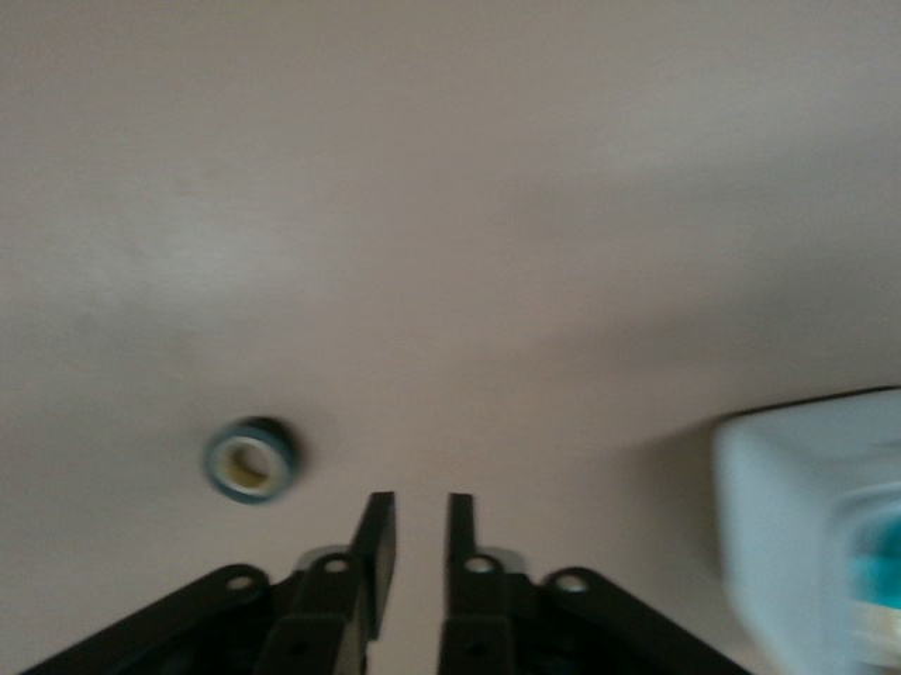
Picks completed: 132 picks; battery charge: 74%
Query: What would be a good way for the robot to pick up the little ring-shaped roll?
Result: Grip its outer sides gently.
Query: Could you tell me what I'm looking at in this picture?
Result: A black two-fingered gripper reaches over a pale surface with a small ring-shaped roll on it and a whitish, round-cornered object at the right edge.
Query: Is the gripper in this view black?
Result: Yes, the gripper is black.
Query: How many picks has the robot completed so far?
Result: The robot has completed 132 picks.
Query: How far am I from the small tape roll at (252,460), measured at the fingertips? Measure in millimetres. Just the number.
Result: 213
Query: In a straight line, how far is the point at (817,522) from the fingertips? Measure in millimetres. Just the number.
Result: 187
